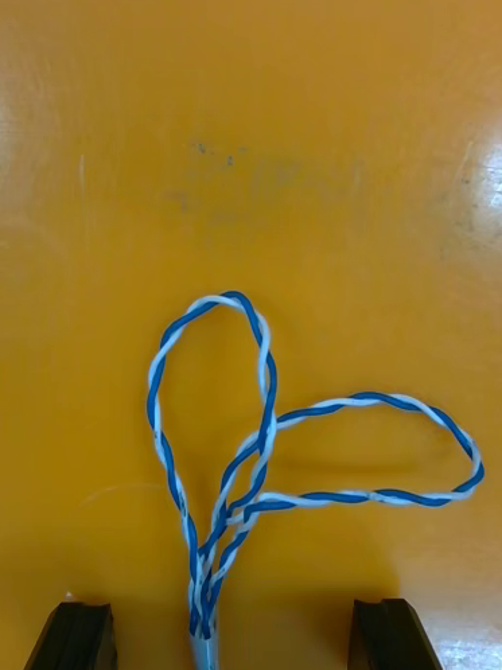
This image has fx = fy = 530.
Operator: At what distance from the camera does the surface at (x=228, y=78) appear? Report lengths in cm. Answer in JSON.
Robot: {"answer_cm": 8.2}
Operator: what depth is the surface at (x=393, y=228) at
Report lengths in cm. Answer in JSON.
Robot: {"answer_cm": 8.7}
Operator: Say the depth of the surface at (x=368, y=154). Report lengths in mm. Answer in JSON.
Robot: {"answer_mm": 85}
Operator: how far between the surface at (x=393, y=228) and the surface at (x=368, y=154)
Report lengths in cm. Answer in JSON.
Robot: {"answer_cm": 1.2}
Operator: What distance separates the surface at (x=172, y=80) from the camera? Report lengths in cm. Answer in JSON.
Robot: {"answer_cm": 8.2}
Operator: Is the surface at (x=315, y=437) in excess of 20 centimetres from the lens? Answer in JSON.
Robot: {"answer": false}
